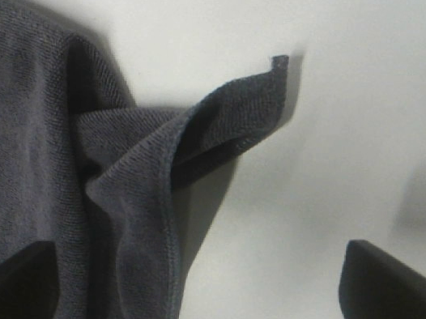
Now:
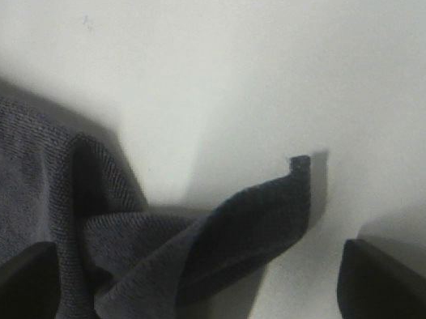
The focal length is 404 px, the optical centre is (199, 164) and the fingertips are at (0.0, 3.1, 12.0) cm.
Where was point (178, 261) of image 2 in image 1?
[174, 138]
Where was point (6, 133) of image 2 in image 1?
out of view
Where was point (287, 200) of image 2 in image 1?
[267, 92]
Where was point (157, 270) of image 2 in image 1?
[155, 146]
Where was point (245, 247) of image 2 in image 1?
[230, 129]
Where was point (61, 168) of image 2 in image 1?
[57, 64]
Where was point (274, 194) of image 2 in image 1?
[256, 86]
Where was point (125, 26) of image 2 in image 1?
out of view
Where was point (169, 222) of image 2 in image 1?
[160, 114]
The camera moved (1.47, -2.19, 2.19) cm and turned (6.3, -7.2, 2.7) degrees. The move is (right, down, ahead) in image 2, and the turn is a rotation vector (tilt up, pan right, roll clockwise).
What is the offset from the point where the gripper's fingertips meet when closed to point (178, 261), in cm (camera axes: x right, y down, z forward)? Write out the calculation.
In image 1: (174, 138)
Lens distortion: small
With the camera's turn undone = (174, 138) rotated by (-6.3, 7.2, -2.7) degrees = (225, 183)
Shift in y = 183 - 261 = -78 px
Pixels from centre = 183 - 164 = 19 px
Depth = (focal length · move down - pixels from centre · move ahead) / shift = (404 · (-2.19) - 19 · 2.19) / (-78) = (-884.76 - 41.61) / (-78) = -926.37 / (-78) = 11.9 cm
Right of the camera = (x - centre x) · depth / focal length = (178 - 199) · 11.9 / 404 = -0.6 cm
Down from the camera = (y - centre y) · depth / focal length = (261 - 164) · 11.9 / 404 = 2.9 cm
From the fingertips = (right, down, depth) - fingertips = (-0.6, 2.9, 11.9) - (0.0, 3.1, 12.0) = (-0.6, -0.2, -0.1) cm
Between the fingers? yes
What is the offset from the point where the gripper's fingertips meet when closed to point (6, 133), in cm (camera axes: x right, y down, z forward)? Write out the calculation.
In image 1: out of view, so can't triangulate
Depth ≈ 17.8 cm
Right of the camera = (x - centre x) · depth / focal length = (6 - 199) · 17.8 / 404 = -8.5 cm
Down from the camera = (y - centre y) · depth / focal length = (133 - 164) · 17.8 / 404 = -1.4 cm
From the fingertips = (right, down, depth) - fingertips = (-8.5, -1.4, 17.8) - (0.0, 3.1, 12.0) = (-8.5, -4.5, 5.8) cm
Between the fingers? no
